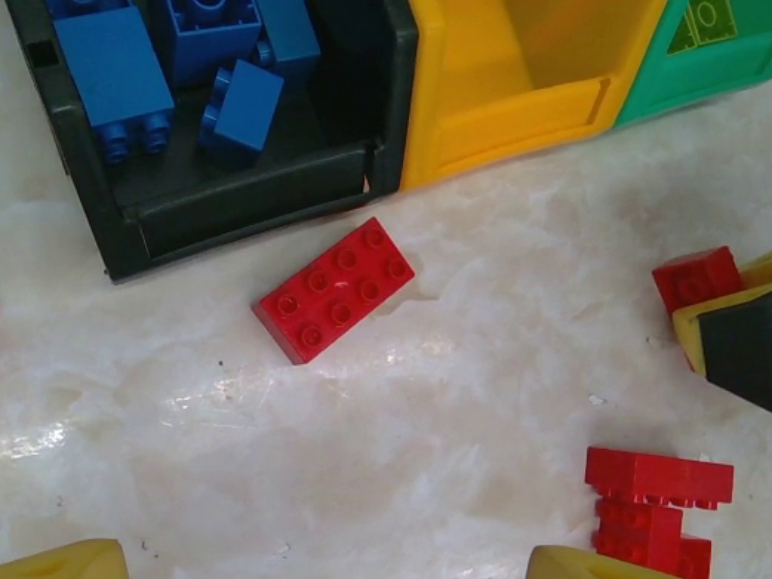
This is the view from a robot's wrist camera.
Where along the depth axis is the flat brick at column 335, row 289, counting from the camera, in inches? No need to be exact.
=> 10
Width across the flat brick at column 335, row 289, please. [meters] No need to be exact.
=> 0.03
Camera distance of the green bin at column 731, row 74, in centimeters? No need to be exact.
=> 30
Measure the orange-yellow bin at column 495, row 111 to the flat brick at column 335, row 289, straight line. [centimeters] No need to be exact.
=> 10
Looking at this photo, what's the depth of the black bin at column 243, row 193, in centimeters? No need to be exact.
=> 21
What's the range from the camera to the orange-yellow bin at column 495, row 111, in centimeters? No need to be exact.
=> 24
